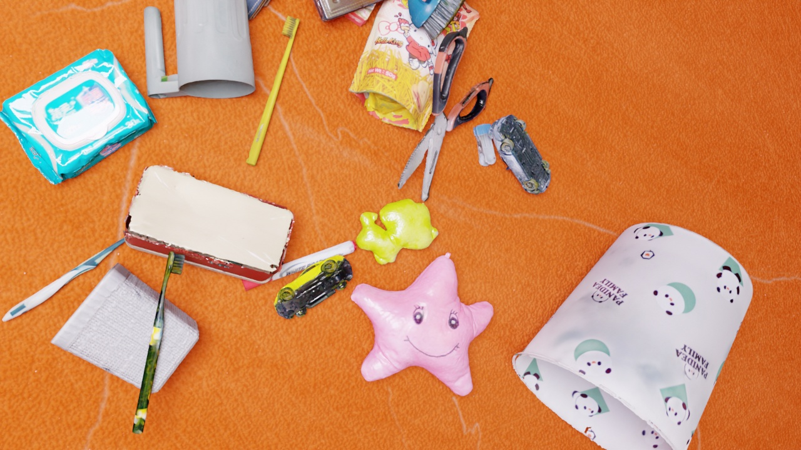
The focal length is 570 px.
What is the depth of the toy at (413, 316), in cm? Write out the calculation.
Endpoints: (449, 253), (449, 388)
Actual span ≈ 17.1 cm
Apparent span = 388 − 253 = 135 px
Depth = focal length × actual span ÷ apparent span = 570 × 17.1 ÷ 135 = 72.2 cm
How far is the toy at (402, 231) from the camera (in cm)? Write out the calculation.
Endpoints: (356, 245), (429, 214)
Actual span ≈ 10.2 cm
Apparent span = √((429 − 356)² + (245 − 214)²) = 79 px
Depth = focal length × actual span ÷ apparent span = 570 × 10.2 ÷ 79 = 73.6 cm
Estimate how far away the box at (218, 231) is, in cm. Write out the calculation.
Endpoints: (131, 201), (288, 245)
Actual span ≈ 18.0 cm
Apparent span = √((288 − 131)² + (245 − 201)²) = 163 px
Depth = focal length × actual span ÷ apparent span = 570 × 18.0 ÷ 163 = 62.9 cm
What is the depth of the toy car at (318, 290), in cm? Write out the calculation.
Endpoints: (276, 311), (349, 262)
Actual span ≈ 10.7 cm
Apparent span = √((349 − 276)² + (311 − 262)²) = 88 px
Depth = focal length × actual span ÷ apparent span = 570 × 10.7 ÷ 88 = 69.3 cm
